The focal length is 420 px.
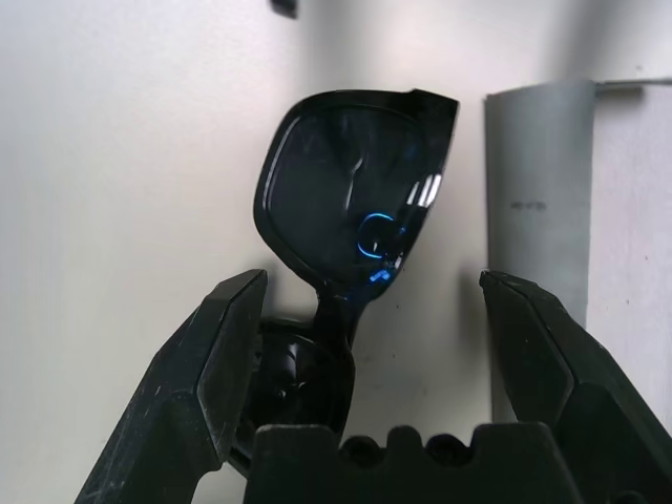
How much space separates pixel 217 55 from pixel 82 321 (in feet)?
0.319

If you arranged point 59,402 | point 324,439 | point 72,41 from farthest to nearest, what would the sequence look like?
1. point 59,402
2. point 72,41
3. point 324,439

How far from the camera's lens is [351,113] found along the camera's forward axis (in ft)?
0.392

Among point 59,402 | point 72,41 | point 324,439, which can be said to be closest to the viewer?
point 324,439

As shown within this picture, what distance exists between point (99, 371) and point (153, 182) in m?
0.069

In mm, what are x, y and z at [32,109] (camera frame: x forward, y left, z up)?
(121, 88, 41)

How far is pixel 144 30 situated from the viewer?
0.121m

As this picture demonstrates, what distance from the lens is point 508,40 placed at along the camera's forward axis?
13.4 centimetres

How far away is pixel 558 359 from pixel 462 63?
9.7 centimetres

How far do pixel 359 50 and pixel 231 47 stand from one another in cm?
3.9

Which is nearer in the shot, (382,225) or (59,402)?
(382,225)

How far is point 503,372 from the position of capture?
10.7 cm

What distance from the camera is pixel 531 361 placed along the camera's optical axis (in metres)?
0.093

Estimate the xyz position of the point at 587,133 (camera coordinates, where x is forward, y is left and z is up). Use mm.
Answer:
(121, -75, 34)

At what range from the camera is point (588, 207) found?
126 mm

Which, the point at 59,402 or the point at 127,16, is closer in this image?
the point at 127,16

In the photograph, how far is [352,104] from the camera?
0.119m

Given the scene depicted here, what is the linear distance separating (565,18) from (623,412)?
12.4 centimetres

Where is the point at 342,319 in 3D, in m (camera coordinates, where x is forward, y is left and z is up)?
(0.132, -0.004, -0.022)

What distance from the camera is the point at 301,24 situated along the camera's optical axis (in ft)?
0.411

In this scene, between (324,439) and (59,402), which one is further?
(59,402)

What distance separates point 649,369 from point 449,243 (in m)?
0.105

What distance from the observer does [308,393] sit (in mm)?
134
